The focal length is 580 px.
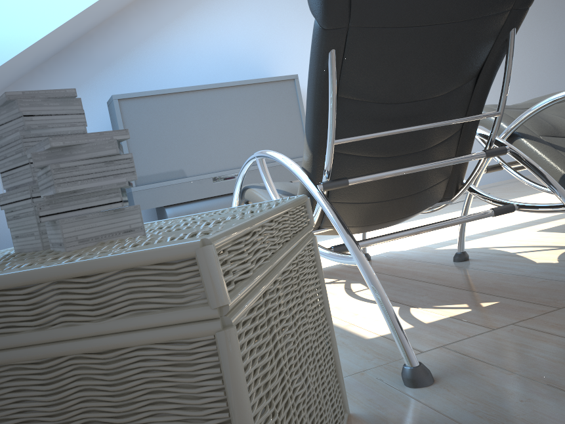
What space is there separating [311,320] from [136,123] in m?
3.94

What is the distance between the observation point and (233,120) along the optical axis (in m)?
5.09

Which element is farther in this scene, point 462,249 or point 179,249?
point 462,249

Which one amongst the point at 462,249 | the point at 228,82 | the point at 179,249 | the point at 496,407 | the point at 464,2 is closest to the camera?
the point at 179,249

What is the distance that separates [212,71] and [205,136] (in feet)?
2.79

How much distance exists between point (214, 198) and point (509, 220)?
2.40 metres

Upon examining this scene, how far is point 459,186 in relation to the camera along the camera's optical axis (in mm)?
2260

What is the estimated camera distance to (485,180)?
21.4 feet

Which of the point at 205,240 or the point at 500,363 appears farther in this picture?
the point at 500,363

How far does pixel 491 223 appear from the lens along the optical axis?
382 cm

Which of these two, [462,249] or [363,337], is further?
[462,249]

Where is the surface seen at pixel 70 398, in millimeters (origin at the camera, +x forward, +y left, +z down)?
(630, 231, 203)

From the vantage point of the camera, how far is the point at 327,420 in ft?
3.50

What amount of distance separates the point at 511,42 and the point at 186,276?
1.63 metres

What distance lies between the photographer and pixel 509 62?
74.3 inches

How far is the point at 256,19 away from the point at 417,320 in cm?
436

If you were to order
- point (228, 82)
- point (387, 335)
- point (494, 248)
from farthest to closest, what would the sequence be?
point (228, 82) > point (494, 248) > point (387, 335)

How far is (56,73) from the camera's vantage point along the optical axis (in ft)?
16.5

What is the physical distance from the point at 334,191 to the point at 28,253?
1155mm

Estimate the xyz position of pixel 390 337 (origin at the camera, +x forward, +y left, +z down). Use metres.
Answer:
(1.82, -0.34, 0.39)

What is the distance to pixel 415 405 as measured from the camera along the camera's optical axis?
130cm

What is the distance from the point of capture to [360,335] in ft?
6.24

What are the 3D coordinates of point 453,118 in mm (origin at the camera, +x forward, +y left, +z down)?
(2001, -584, -320)
